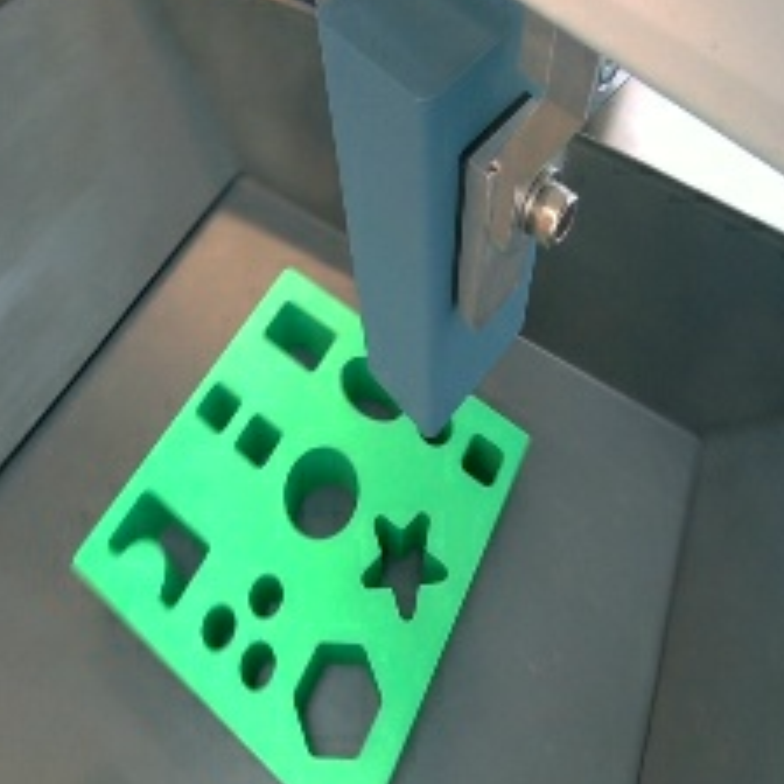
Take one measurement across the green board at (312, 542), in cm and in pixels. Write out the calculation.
Actual size ≈ 22.9 cm
Edges: (161, 434), (446, 638)
Apparent size = sqrt((446 - 161)^2 + (638 - 434)^2) = 350 px
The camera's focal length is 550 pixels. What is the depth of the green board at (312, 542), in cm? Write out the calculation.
Depth = focal length * actual size / apparent size = 550 * 22.9 / 350 = 36.0 cm
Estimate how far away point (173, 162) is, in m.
0.537
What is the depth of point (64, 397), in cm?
46.4
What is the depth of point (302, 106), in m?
0.512
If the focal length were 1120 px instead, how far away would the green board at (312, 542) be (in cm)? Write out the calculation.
Depth = focal length * actual size / apparent size = 1120 * 22.9 / 350 = 73.3 cm
